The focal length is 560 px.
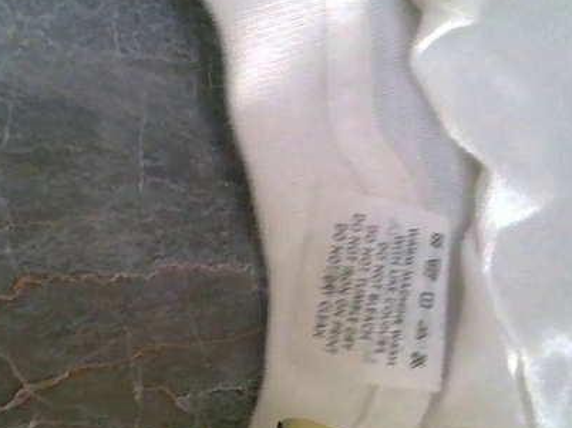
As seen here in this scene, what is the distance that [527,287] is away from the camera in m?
0.111

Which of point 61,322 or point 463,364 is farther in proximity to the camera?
point 463,364

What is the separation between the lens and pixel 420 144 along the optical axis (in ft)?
0.313

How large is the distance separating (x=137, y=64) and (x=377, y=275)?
1.92 inches

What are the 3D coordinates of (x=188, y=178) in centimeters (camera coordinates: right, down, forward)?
(-1.5, -0.6, 8.8)

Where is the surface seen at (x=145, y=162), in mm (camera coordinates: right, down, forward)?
(-21, -8, 84)

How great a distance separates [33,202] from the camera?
3.02 inches

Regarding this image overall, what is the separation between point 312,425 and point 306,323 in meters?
0.017

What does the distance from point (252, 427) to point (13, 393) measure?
0.041 metres

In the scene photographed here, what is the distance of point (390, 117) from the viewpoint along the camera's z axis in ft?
0.304

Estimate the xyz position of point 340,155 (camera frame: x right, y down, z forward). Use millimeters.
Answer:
(8, -9, 89)

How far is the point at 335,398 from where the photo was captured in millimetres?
92

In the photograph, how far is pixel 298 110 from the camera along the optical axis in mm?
88

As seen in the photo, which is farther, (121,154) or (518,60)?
(518,60)

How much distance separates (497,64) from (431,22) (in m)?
0.016

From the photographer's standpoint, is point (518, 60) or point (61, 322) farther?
point (518, 60)

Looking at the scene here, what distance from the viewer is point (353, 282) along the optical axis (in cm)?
8.9

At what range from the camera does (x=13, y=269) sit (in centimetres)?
7.6

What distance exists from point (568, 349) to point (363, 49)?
0.076 meters

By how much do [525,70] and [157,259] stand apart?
7.5 centimetres

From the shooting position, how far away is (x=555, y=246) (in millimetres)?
115
